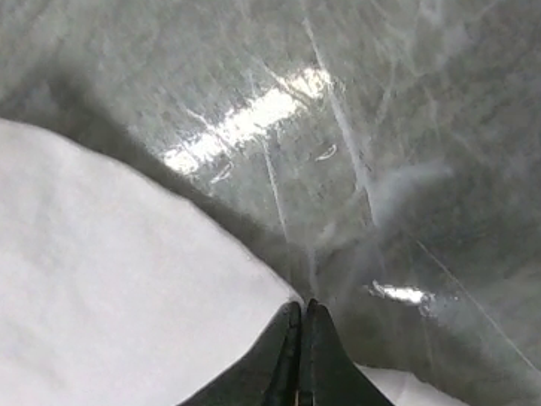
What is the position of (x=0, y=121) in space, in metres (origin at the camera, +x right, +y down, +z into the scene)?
(-0.075, -0.022, 0.173)

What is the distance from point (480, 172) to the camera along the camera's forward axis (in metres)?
0.136

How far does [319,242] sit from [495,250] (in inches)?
1.78

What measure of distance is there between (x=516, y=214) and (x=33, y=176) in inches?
5.24

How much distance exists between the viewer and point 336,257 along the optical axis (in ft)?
0.511

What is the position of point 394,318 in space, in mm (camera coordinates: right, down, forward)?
(34, 32, 156)

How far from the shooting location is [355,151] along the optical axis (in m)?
0.144

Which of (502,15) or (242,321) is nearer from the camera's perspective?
(502,15)

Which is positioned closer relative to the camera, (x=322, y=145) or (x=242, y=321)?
(x=322, y=145)

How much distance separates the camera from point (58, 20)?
158 millimetres

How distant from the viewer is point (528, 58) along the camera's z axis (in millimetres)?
125

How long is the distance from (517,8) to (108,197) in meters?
0.116

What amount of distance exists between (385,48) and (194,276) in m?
0.083

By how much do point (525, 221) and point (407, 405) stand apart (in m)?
0.061

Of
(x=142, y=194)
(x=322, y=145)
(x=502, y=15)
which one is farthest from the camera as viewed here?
(x=142, y=194)

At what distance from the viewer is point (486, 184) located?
136 millimetres

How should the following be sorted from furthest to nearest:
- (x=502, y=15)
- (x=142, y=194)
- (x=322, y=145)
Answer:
(x=142, y=194)
(x=322, y=145)
(x=502, y=15)

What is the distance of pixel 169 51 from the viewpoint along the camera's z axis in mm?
151

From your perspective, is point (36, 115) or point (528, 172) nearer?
point (528, 172)

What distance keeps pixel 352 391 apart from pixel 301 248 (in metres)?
0.074

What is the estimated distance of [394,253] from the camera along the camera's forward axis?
15.0cm

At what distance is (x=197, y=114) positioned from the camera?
0.506ft

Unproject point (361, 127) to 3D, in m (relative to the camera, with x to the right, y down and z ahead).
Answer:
(0.022, -0.018, 0.142)
